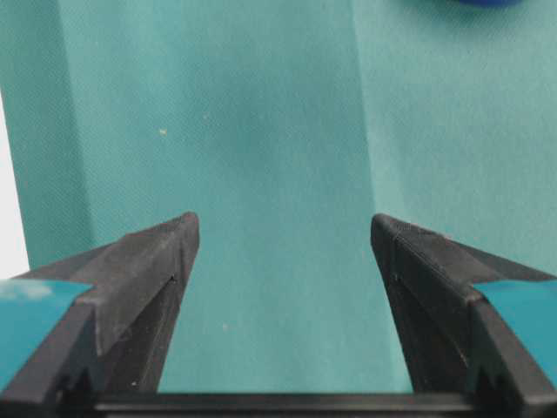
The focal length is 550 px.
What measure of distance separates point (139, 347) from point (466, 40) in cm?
18.5

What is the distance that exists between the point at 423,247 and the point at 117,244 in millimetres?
70

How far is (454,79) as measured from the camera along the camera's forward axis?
0.769ft

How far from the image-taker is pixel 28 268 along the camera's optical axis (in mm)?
237

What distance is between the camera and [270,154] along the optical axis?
0.776 ft

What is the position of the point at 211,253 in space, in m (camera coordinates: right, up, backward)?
(-0.025, -0.021, -0.239)

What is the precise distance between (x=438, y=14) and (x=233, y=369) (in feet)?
0.57

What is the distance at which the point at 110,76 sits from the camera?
0.772 ft

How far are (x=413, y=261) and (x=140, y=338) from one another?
6.7 cm

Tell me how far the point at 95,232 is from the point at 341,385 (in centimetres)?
12.6

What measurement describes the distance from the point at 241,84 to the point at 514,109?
0.383 ft

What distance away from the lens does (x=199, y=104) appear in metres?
0.24

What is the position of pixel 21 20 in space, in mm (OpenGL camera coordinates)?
(-105, 79, -234)

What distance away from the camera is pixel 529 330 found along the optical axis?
87mm

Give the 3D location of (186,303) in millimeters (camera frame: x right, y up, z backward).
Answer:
(-36, -42, -240)

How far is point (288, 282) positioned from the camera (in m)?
0.24

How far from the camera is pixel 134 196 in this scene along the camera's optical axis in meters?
0.24

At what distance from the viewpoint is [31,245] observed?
0.24 m

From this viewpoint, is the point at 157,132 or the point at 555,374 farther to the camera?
the point at 157,132

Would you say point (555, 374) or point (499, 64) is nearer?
point (555, 374)
